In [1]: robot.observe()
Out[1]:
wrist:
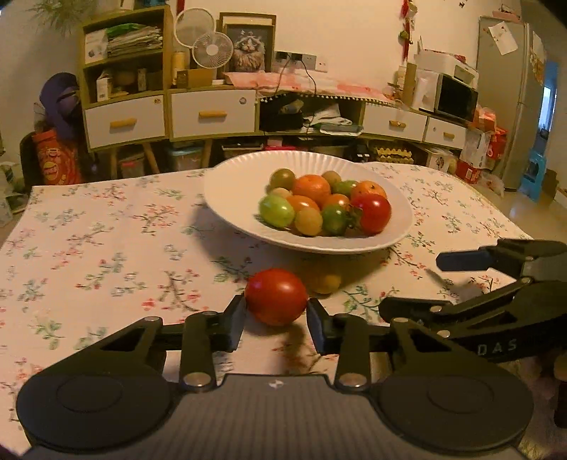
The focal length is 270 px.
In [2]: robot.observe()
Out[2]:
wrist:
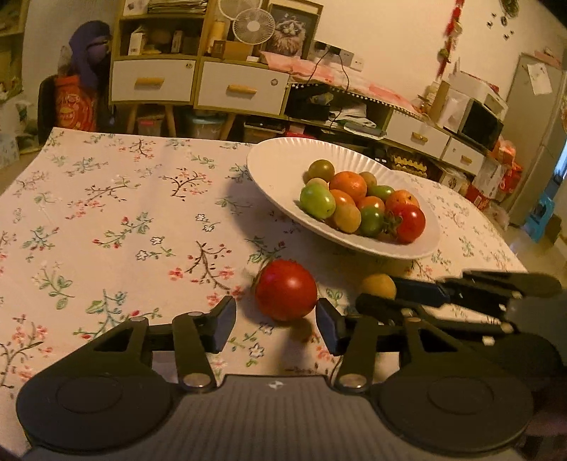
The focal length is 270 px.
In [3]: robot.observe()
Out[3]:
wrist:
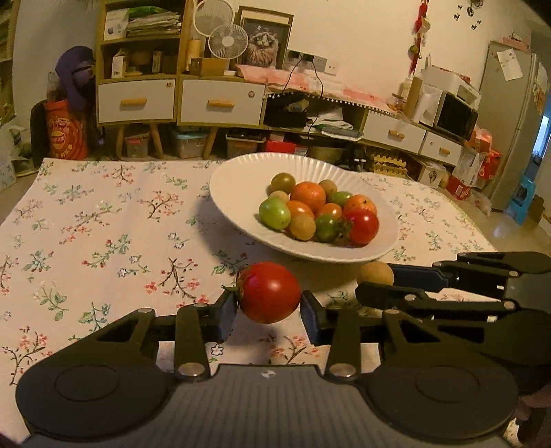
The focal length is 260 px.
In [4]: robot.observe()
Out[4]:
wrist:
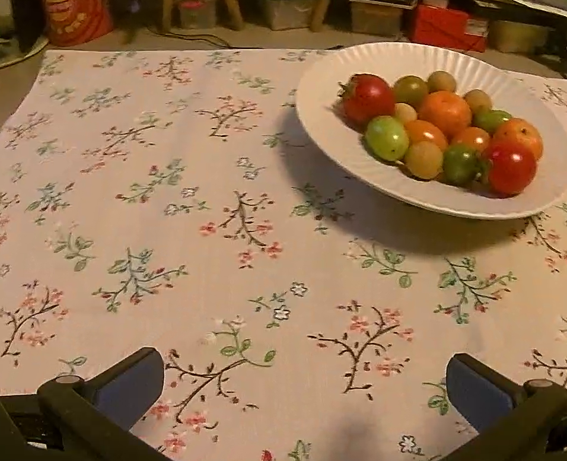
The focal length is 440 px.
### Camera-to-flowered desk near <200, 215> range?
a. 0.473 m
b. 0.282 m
b.

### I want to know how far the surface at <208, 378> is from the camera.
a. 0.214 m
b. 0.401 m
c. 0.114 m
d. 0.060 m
a.

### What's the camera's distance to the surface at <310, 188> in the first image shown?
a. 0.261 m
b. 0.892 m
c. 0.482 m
a.

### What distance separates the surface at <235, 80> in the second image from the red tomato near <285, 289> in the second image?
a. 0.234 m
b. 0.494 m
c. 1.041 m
c.

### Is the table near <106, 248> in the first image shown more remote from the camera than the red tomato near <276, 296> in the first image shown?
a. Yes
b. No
a.

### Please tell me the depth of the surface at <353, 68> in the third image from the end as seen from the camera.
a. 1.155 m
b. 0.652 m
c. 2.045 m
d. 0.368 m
a.

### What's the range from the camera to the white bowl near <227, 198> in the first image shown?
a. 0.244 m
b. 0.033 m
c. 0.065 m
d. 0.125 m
a.

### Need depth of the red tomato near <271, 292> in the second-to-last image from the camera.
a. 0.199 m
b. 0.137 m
b.

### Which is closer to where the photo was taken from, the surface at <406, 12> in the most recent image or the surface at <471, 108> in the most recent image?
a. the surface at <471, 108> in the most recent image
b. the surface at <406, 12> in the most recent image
a.

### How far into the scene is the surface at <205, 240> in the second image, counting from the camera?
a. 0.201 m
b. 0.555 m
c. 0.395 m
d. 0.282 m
a.

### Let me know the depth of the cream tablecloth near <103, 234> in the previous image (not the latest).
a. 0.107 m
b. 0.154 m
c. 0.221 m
c.

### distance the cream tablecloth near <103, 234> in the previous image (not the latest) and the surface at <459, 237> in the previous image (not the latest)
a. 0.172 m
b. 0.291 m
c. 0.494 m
c.

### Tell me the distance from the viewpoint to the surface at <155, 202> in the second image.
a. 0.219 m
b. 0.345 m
a.

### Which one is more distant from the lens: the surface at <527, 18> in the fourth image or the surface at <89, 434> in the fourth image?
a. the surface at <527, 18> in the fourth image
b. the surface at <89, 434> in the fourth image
a.

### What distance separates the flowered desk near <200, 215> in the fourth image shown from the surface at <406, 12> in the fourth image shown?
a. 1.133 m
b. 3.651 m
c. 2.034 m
a.

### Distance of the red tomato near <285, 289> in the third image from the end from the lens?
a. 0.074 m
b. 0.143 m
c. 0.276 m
b.

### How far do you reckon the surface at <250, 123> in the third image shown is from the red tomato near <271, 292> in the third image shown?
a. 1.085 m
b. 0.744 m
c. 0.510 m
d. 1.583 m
a.

